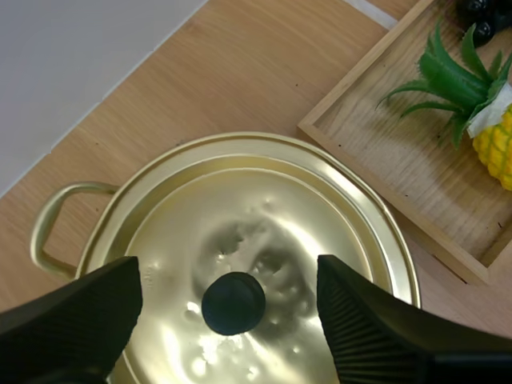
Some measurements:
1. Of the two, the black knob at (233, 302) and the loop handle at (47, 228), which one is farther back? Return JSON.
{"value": "loop handle"}
